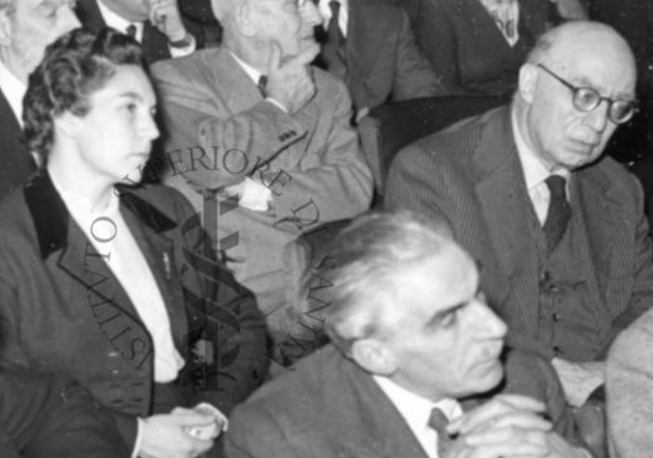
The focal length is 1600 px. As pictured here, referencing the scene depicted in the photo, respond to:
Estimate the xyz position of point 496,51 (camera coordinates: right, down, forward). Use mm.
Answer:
(550, -576, 5262)

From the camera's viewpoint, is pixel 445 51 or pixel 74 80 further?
pixel 445 51

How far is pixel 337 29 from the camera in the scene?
5.15 metres

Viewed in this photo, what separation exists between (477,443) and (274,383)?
378 millimetres

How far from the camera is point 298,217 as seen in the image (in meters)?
3.86

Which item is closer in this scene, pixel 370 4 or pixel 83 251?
pixel 83 251

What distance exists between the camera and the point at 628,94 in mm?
3586

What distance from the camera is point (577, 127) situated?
3.51m

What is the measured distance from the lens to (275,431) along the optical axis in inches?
88.8

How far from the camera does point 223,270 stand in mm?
3320

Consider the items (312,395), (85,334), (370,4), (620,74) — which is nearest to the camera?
(312,395)

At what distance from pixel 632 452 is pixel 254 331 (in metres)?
1.00

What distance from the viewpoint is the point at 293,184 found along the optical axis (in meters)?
3.88

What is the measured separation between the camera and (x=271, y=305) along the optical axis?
3806 millimetres

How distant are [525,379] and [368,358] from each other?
30cm

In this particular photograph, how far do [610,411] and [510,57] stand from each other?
2.82 metres

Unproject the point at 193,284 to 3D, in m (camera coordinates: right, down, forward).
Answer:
(-0.27, 0.11, 3.21)

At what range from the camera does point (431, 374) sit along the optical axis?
90.2 inches

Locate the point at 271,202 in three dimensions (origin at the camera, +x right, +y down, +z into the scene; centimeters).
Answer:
(-13, -6, 386)

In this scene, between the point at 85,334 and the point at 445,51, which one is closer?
the point at 85,334

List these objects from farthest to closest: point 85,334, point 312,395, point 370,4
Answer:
point 370,4
point 85,334
point 312,395

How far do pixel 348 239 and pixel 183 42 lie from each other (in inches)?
105

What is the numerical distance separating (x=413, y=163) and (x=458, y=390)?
1.24 metres
